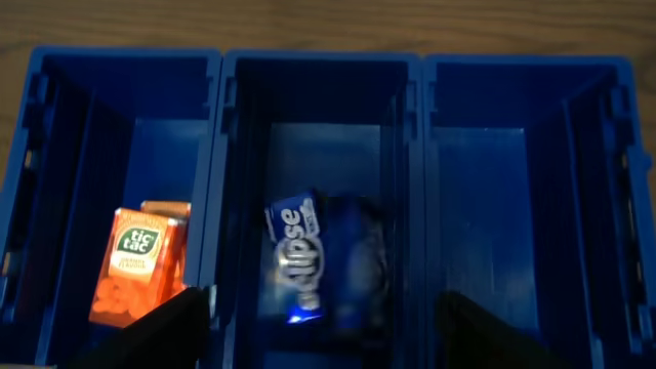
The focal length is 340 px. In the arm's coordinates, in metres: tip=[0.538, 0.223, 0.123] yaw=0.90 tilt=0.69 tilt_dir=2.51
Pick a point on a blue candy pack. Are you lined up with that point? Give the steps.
Blue candy pack: pixel (312, 260)
Going straight down, the gripper lands at: (333, 272)
Gap right in the picture ≈ -0.013 m
Gap up in the picture ≈ 0.006 m
Picture right, in the arm's axes = (cos(yaw), sin(yaw)) = (cos(0.90), sin(0.90)) = (0.622, 0.783)
Picture up, in the arm's axes = (-sin(yaw), cos(yaw)) = (-0.783, 0.622)
Move = gap right × picture right + gap up × picture up = -0.013 × (0.622, 0.783) + 0.006 × (-0.783, 0.622) = (-0.013, -0.006) m
New position = tip + move = (0.538, 0.223) + (-0.013, -0.006) = (0.525, 0.217) m
Length of the move = √((-0.013)² + (-0.006)²) = 0.014 m
Lined up (within 0.02 m)? 0.014 < 0.02, so yes
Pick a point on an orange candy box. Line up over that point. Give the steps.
Orange candy box: pixel (135, 263)
Going straight down, the gripper lands at: (333, 272)
Gap right in the picture ≈ -0.109 m
Gap up in the picture ≈ 0.003 m
Picture right, in the arm's axes = (cos(yaw), sin(yaw)) = (cos(0.90), sin(0.90)) = (0.622, 0.783)
Picture up, in the arm's axes = (-sin(yaw), cos(yaw)) = (-0.783, 0.622)
Move = gap right × picture right + gap up × picture up = -0.109 × (0.622, 0.783) + 0.003 × (-0.783, 0.622) = (-0.070, -0.083) m
New position = tip + move = (0.538, 0.223) + (-0.070, -0.083) = (0.468, 0.140) m
Length of the move = √((-0.070)² + (-0.083)²) = 0.109 m
Lined up before moving (within 0.02 m)? 0.109 ≥ 0.02, so no
